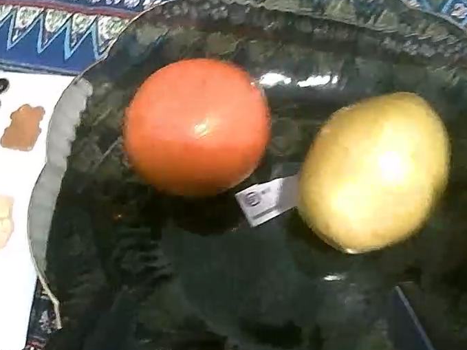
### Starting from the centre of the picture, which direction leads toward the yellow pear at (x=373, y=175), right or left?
Right.

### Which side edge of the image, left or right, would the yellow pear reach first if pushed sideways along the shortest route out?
Right.

